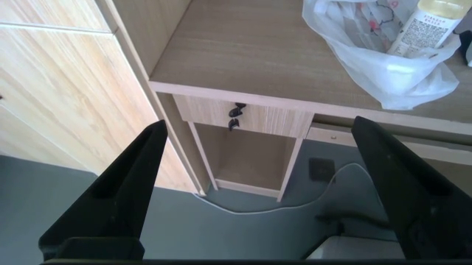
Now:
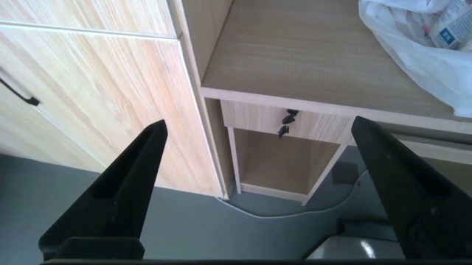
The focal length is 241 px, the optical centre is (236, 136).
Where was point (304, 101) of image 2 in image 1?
[247, 95]
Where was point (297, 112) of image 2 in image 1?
[245, 105]
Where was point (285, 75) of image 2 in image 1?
[231, 69]
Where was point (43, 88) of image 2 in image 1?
[2, 83]
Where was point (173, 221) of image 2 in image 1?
[150, 217]
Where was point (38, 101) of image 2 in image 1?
[1, 97]
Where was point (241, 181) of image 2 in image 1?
[215, 177]
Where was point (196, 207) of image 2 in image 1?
[173, 203]
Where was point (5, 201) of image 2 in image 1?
out of view
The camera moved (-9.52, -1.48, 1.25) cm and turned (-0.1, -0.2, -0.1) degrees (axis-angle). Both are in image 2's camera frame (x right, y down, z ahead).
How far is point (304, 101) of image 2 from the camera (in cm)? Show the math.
Match in image 1: (247, 95)
Lens distortion: small
Corrected for the turn = (247, 95) rotated by (0.1, 0.2, 0.1) degrees = (248, 95)
Shift in x = 248 - 304 = -56 px
Pixels from centre = 248 - 236 = 12 px
Depth = (focal length * move right - pixels from centre * move ahead) / shift = (241 * (-9.52) - 12 * 1.25) / (-56) = (-2294.32 - 15) / (-56) = -2309.32 / (-56) = 41.2 cm
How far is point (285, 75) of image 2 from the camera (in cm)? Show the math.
Match in image 1: (231, 69)
Lens distortion: small
Corrected for the turn = (231, 69) rotated by (0.1, 0.2, 0.1) degrees = (232, 69)
Shift in x = 232 - 285 = -53 px
Pixels from centre = 232 - 236 = -4 px
Depth = (focal length * move right - pixels from centre * move ahead) / shift = (241 * (-9.52) - (-4) * 1.25) / (-53) = (-2294.32 - (-5)) / (-53) = -2289.32 / (-53) = 43.2 cm
